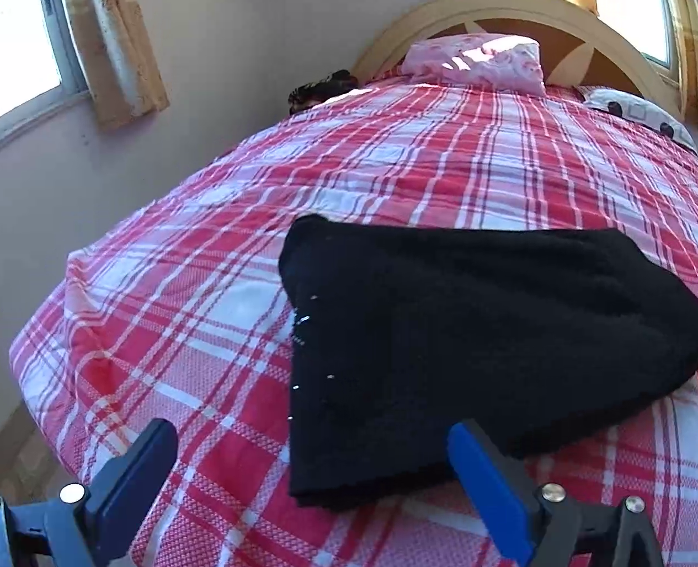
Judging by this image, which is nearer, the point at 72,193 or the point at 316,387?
the point at 316,387

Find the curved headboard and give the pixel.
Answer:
(513, 10)

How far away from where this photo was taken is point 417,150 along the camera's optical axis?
444 millimetres

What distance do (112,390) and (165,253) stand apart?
0.157 m

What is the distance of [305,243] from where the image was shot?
0.205 metres

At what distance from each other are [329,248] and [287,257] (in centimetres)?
2.9

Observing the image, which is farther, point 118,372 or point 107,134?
point 107,134

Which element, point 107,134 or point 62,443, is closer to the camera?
point 62,443

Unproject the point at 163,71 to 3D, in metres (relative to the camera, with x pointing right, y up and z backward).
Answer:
(-0.743, 0.948, -1.080)

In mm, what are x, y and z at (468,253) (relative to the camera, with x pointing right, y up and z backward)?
(73, 19, -198)

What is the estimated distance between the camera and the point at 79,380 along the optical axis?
0.170 meters

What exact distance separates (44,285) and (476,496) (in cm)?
132.3

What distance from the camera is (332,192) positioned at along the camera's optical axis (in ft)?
1.170

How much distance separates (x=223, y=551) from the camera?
0.357 feet

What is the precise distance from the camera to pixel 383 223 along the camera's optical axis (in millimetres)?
300

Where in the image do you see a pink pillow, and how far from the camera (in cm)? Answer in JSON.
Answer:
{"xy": [476, 63], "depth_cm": 98.0}

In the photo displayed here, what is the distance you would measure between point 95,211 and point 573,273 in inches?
53.63

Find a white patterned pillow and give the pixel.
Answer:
(641, 112)

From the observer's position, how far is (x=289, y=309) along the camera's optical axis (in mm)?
222

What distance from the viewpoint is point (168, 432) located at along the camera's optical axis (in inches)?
3.54
